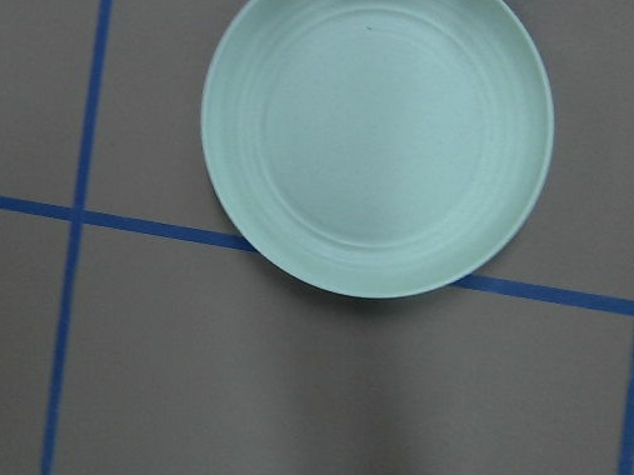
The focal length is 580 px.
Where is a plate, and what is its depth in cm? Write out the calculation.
Location: (379, 103)
Endpoints: (201, 122), (552, 122)
Size in pixels = 552 - 201 = 351 px
Physical size ~ 23.7 cm
Depth = focal length * physical size / size in pixels = 580 * 23.7 / 351 = 39.2 cm
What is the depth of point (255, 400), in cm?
43.6
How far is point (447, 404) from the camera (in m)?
0.407
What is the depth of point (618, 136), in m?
0.381
